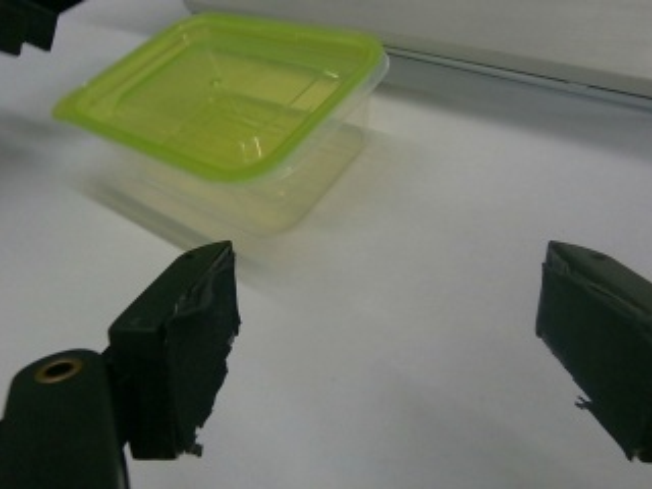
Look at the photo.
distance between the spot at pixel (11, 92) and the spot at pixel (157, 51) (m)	0.198
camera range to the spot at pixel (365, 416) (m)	0.157
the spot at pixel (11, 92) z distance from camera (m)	0.376
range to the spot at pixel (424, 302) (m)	0.179
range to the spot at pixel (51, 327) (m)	0.213
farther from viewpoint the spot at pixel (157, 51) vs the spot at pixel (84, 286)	spot at pixel (157, 51)
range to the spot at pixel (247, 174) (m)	0.178
